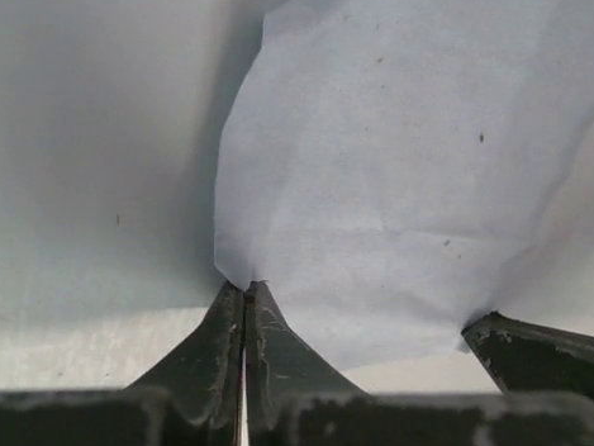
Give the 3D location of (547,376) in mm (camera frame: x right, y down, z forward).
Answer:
(86, 53, 194)

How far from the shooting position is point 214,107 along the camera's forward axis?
0.123 meters

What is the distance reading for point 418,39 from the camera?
0.463 ft

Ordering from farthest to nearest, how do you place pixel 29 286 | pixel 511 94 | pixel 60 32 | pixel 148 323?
1. pixel 511 94
2. pixel 148 323
3. pixel 29 286
4. pixel 60 32

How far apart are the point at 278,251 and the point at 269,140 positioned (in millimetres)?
34

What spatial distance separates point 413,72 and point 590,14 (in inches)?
2.52

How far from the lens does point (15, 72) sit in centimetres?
10.0

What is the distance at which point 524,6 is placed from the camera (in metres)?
0.154

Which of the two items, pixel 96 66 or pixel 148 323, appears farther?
pixel 148 323

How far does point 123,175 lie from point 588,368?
159 millimetres

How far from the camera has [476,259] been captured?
19.7 cm

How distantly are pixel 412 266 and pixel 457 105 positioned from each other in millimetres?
53

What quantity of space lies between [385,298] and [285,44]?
9.4cm

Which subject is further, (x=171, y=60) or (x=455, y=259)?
(x=455, y=259)

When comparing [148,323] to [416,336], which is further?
[416,336]

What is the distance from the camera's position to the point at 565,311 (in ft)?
0.815

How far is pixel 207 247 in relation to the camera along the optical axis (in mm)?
140

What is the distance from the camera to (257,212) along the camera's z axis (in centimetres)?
14.2

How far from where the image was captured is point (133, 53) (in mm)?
109

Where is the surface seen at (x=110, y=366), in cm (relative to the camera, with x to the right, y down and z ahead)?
(-5.1, 3.9, 14.3)

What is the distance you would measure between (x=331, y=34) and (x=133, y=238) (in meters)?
0.067

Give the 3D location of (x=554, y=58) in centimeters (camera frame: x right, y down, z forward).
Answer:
(7.6, -4.9, 16.9)

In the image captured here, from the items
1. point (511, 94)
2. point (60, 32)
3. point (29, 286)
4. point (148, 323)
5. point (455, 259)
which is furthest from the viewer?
point (455, 259)
